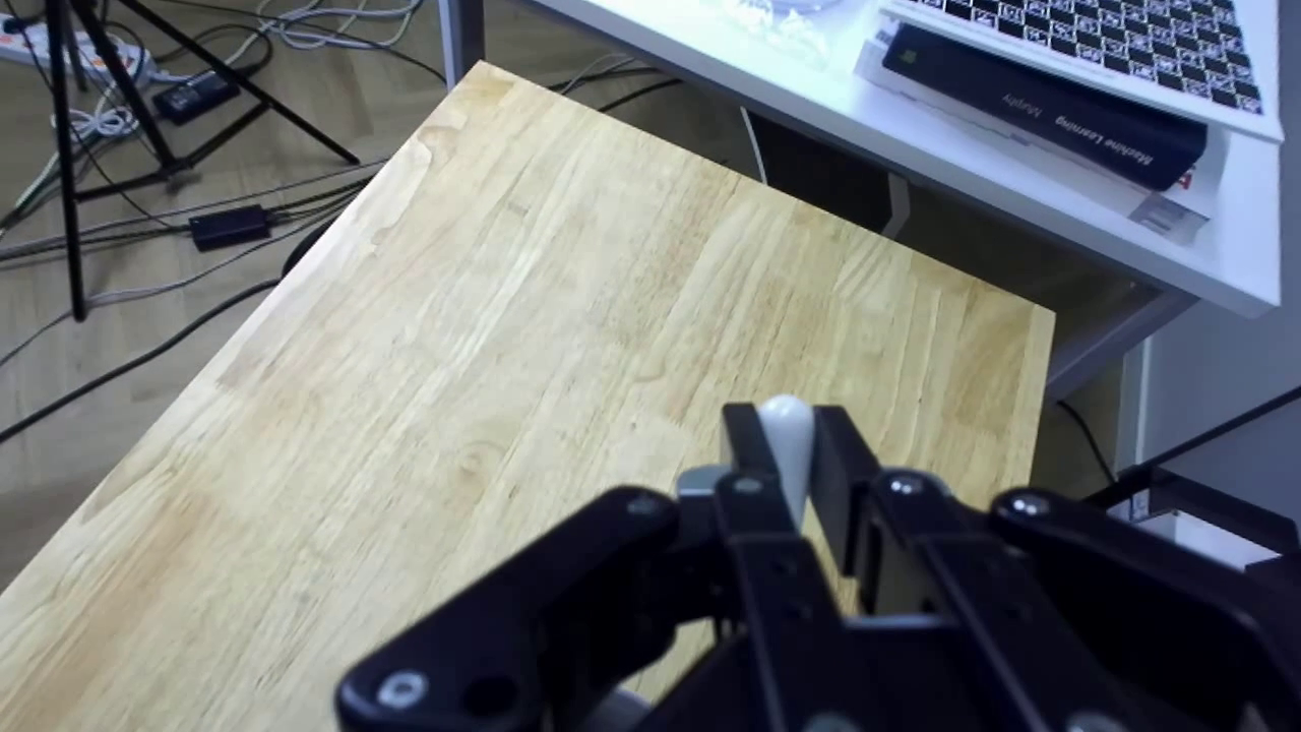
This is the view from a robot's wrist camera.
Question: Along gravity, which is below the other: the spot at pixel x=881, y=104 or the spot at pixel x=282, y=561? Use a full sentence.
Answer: The one that's lower is the spot at pixel x=282, y=561.

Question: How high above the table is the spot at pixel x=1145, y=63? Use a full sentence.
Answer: Relative to the table, the height of the spot at pixel x=1145, y=63 is 13.1 cm.

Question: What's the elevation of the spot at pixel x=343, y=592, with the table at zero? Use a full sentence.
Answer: The spot at pixel x=343, y=592 is 0.0 cm above the table.

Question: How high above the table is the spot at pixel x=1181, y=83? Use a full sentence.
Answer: Relative to the table, the height of the spot at pixel x=1181, y=83 is 13.2 cm.

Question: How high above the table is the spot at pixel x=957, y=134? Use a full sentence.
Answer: The spot at pixel x=957, y=134 is 4.1 cm above the table.

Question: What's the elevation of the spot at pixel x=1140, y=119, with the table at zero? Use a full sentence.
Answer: The spot at pixel x=1140, y=119 is 11.4 cm above the table.

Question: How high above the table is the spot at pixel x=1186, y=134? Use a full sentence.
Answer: Measured up from the table, the spot at pixel x=1186, y=134 is at 11.5 cm.

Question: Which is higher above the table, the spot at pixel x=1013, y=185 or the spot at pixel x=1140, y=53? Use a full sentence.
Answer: The one that's higher is the spot at pixel x=1140, y=53.

